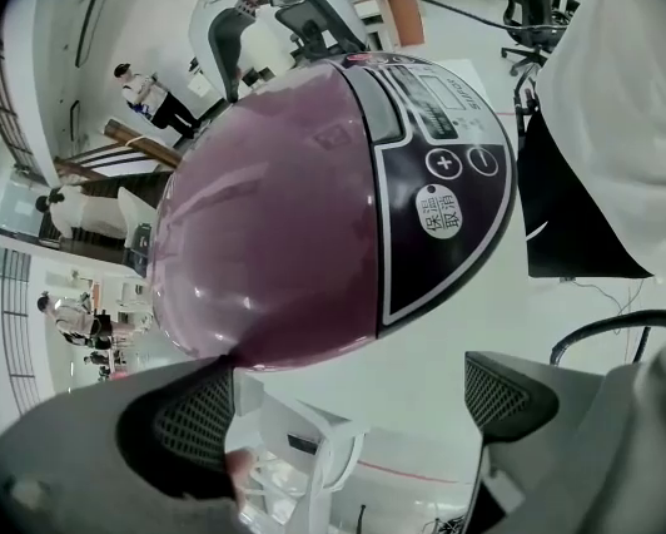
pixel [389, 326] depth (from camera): 7 cm.
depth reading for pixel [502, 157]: 6 cm.
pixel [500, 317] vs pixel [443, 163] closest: Pixel [443, 163].
